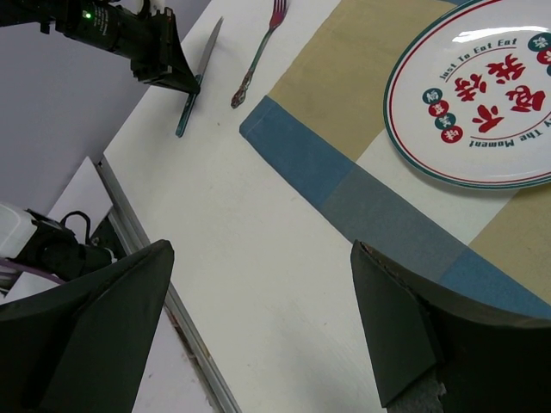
Which sits closer to the camera, the point at x=428, y=300 or the point at x=343, y=165, in this frame?
point at x=428, y=300
In terms of depth, which comes first from the camera: the point at x=318, y=95 or the point at x=380, y=352?
point at x=380, y=352
What is the Euclidean distance between the point at x=343, y=165 and the point at x=380, y=352, in cm? Leave out the unit.
28.3
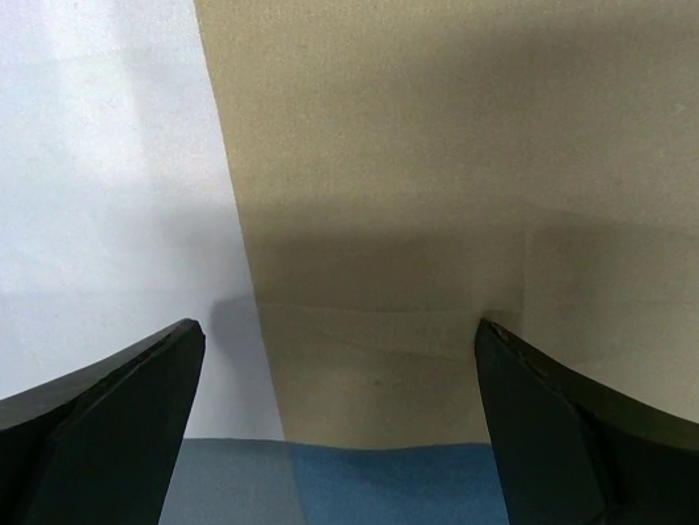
In terms of depth, which comes first from the camera: the point at x=13, y=148 or the point at x=512, y=438?
point at x=512, y=438
What is the Euclidean distance between the point at x=321, y=102 and the point at x=13, y=148, in cm? Leave out the unit.
9.2
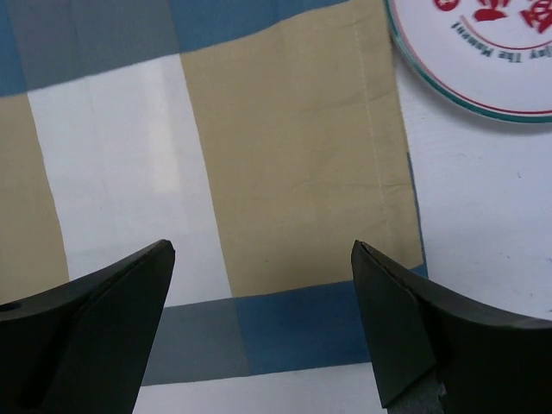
In terms of depth, which comes first from the camera: the point at x=156, y=400 or the point at x=371, y=90?
point at x=371, y=90
What is the Euclidean distance between the point at x=276, y=16 and the point at x=156, y=400, in cm? Leave out the unit.
33.0
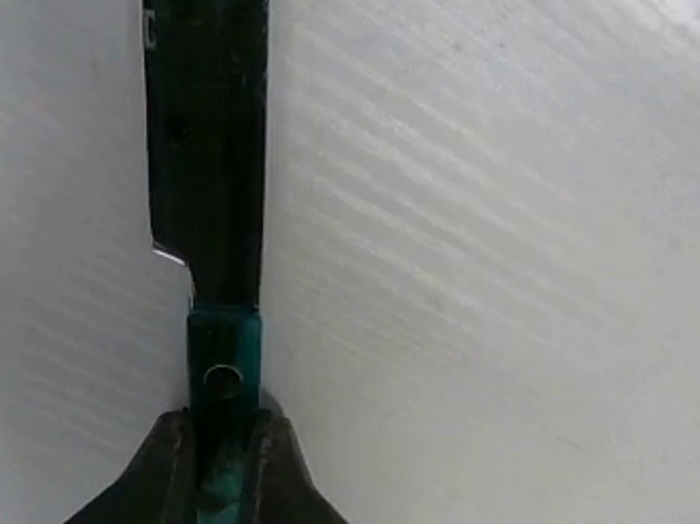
What is the Euclidean distance between the point at x=455, y=124 and the point at x=628, y=221, in cm? Leave out the unit.
3.2
